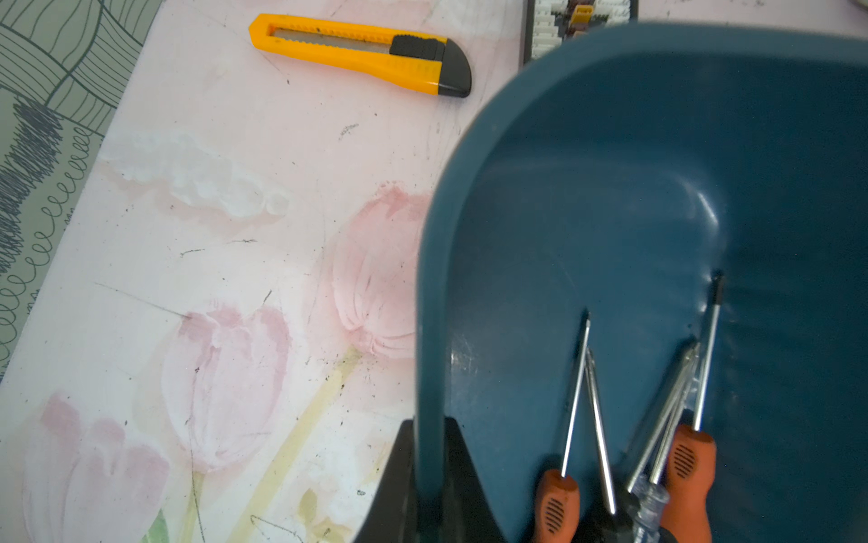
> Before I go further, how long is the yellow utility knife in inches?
6.2 inches.
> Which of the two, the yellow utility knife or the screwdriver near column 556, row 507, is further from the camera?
The yellow utility knife.
